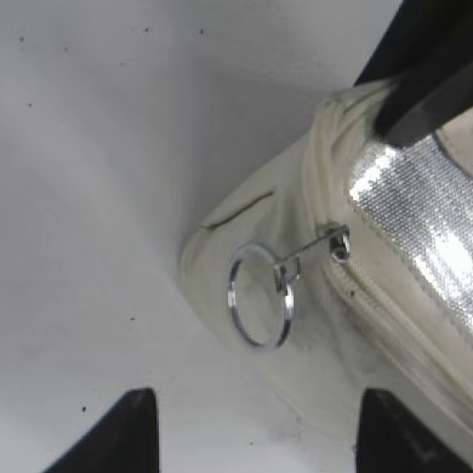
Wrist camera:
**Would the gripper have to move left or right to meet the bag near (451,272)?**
right

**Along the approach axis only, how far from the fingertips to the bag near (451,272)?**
roughly 6.5 cm

